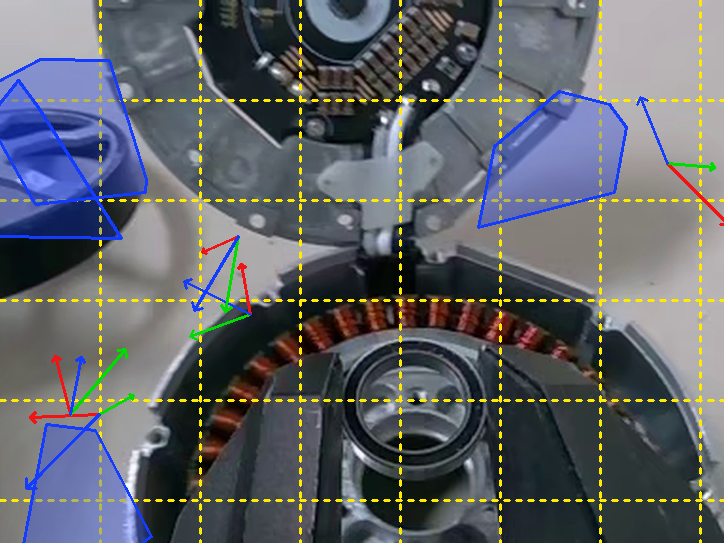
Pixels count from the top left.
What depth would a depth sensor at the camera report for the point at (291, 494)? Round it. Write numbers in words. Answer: Seven centimetres
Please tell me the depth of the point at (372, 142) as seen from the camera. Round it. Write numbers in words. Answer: Fifteen centimetres
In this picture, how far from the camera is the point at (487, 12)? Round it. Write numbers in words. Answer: Fourteen centimetres
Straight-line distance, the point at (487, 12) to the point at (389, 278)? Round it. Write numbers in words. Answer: Five centimetres
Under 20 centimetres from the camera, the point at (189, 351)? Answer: Yes
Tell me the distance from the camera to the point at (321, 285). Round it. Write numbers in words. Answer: Fifteen centimetres
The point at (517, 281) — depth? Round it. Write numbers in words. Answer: Fifteen centimetres
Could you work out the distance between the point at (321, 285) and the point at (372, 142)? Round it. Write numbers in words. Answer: Three centimetres
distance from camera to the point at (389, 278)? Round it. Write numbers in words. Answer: Fifteen centimetres
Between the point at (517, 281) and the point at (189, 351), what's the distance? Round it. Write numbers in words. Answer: Six centimetres
